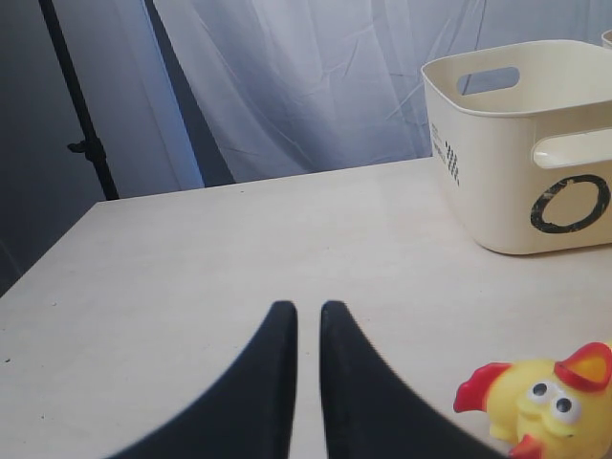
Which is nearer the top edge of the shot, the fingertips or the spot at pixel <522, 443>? The fingertips
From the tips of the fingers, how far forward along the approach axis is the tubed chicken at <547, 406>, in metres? Around 0.082 metres
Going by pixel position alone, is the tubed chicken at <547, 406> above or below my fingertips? Below
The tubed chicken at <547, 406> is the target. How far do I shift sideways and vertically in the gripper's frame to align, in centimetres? 11.6 centimetres right, then 10.0 centimetres down
